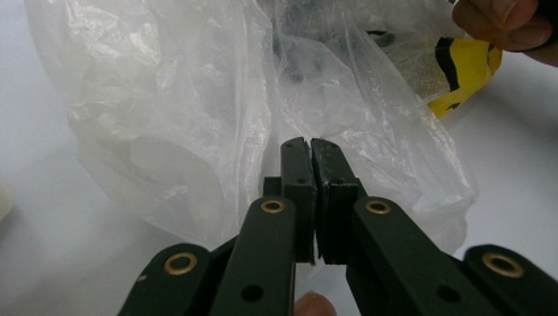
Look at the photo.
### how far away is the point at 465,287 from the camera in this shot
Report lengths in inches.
The distance between the lens and the point at 465,287 is 1.8 in.

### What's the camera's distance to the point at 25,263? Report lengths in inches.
The photo places the point at 25,263 at a depth of 3.8 in.

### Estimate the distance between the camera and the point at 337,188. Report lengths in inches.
The point at 337,188 has a depth from the camera of 2.9 in.

